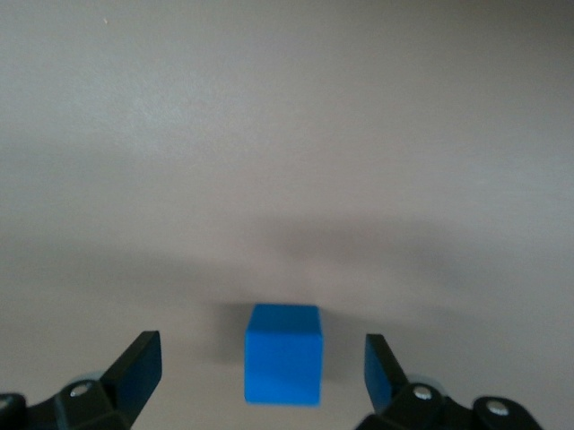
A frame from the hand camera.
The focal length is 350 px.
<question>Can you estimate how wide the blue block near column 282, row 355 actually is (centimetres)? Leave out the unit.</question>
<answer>5.0</answer>
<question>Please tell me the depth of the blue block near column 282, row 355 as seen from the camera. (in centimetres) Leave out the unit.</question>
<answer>22.0</answer>
